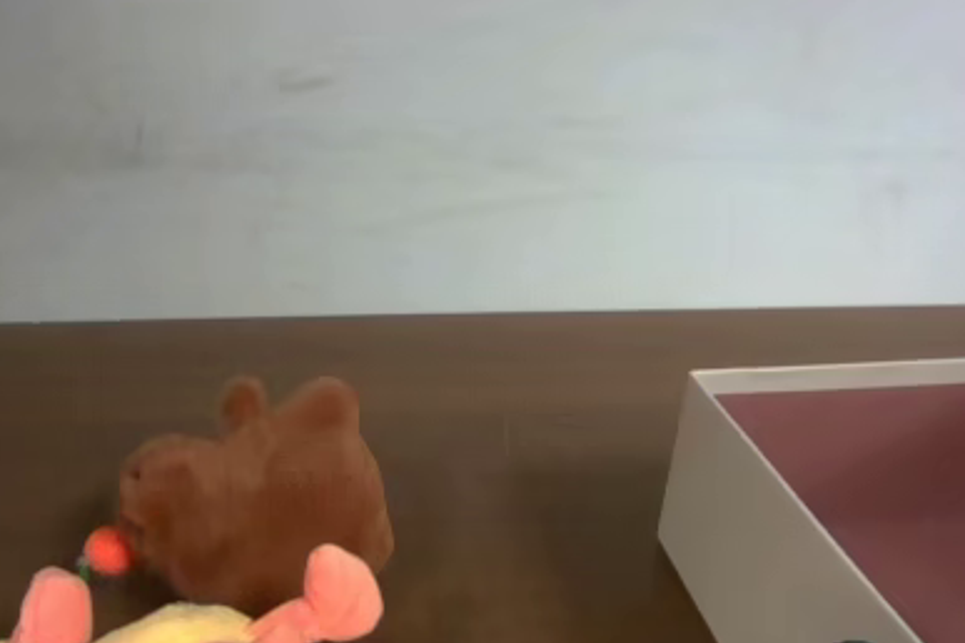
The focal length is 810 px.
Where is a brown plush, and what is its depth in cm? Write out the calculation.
Position in the image: (243, 499)
Endpoints: (127, 543), (367, 451)
Size in pixels = sqrt((367 - 127)**2 + (543 - 451)**2) = 257 px
Actual size ~ 10.9 cm
Distance = focal length * actual size / size in pixels = 810 * 10.9 / 257 = 34.4 cm
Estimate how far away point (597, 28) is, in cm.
54.3
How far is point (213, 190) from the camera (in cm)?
56.9
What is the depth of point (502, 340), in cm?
59.1
